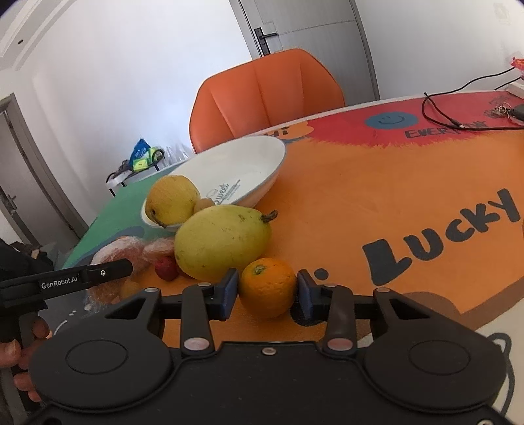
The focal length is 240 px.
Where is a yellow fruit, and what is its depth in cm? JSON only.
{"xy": [221, 238], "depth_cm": 16.9}
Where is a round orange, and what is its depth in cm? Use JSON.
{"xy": [268, 282], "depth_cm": 11.8}
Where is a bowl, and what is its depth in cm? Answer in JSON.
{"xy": [237, 171], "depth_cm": 34.5}
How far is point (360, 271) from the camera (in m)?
0.166
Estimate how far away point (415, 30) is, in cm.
76.5
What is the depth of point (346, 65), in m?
1.538
